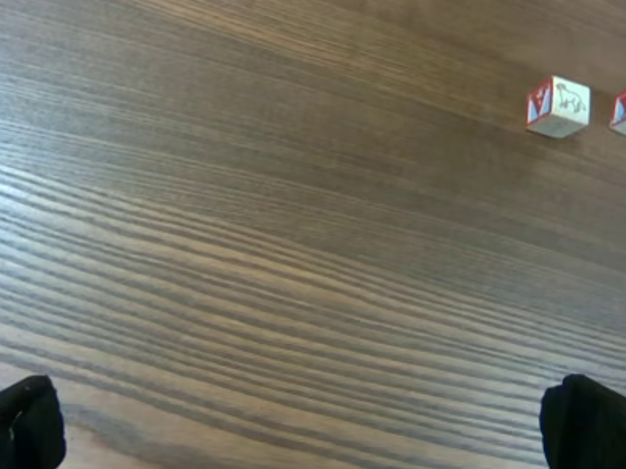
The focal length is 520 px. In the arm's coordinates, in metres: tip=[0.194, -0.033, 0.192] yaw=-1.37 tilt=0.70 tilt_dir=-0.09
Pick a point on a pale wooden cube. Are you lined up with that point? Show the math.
Pale wooden cube: at (560, 99)
Going straight down, the gripper lands at: (221, 353)
Offset right in the image ≈ 0.216 m
Offset up in the image ≈ 0.169 m
Image right, in the arm's axes = (cos(yaw), sin(yaw)) = (cos(-1.37), sin(-1.37)) = (0.199, -0.980)
Image up, in the arm's axes = (-sin(yaw), cos(yaw)) = (0.980, 0.199)
Move = offset right × image right + offset up × image up = 0.216 × (0.199, -0.980) + 0.169 × (0.980, 0.199) = (0.209, -0.178) m
New position = tip + move = (0.194, -0.033) + (0.209, -0.178) = (0.403, -0.211) m
Length of the move = √(0.209² + (-0.178)²) = 0.275 m
Lined up (within 0.02 m)? 0.275 ≥ 0.02, so no
